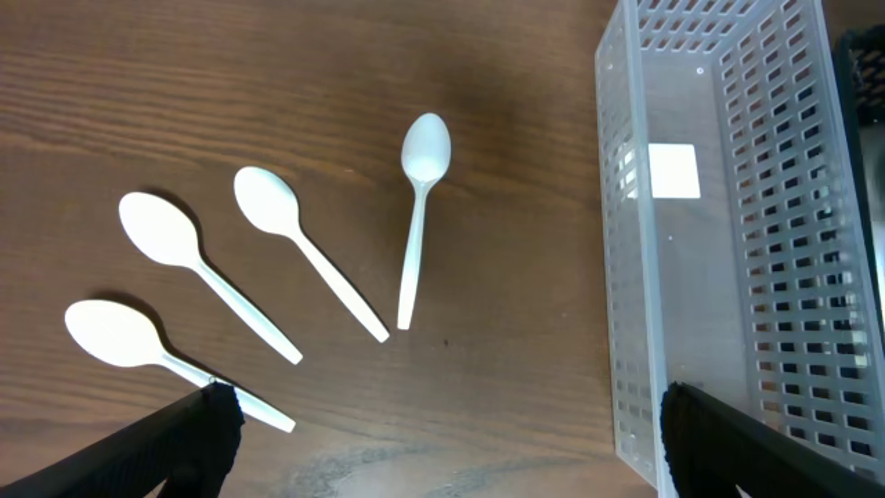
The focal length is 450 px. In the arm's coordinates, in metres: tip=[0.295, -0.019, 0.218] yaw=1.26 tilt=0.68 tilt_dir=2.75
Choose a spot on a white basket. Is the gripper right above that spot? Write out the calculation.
White basket: at (741, 309)
Going straight down, the gripper lands at: (422, 367)
Offset right in the picture ~ 0.240 m
Offset up in the picture ~ 0.044 m
Picture right, in the arm's axes = (cos(yaw), sin(yaw)) = (cos(1.26), sin(1.26)) = (0.306, 0.952)
Picture up, in the arm's axes = (-sin(yaw), cos(yaw)) = (-0.952, 0.306)
Move = offset right * picture right + offset up * picture up = 0.240 * (0.306, 0.952) + 0.044 * (-0.952, 0.306) = (0.032, 0.242) m
Target = tip + move = (0.295, -0.019) + (0.032, 0.242) = (0.327, 0.223) m
Distance to move = sqrt(0.032**2 + 0.242**2) = 0.244 m
Lined up (within 0.02 m)? 0.244 >= 0.02, so no
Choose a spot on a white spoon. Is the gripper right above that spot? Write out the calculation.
White spoon: at (158, 227)
Going straight down, the gripper lands at: (422, 367)
Offset right in the picture ~ -0.191 m
Offset up in the picture ~ 0.096 m
Picture right, in the arm's axes = (cos(yaw), sin(yaw)) = (cos(1.26), sin(1.26)) = (0.306, 0.952)
Picture up, in the arm's axes = (-sin(yaw), cos(yaw)) = (-0.952, 0.306)
Move = offset right * picture right + offset up * picture up = -0.191 * (0.306, 0.952) + 0.096 * (-0.952, 0.306) = (-0.150, -0.152) m
Target = tip + move = (0.295, -0.019) + (-0.150, -0.152) = (0.145, -0.171) m
Distance to move = sqrt((-0.150)**2 + (-0.152)**2) = 0.214 m
Lined up (within 0.02 m)? 0.214 >= 0.02, so no
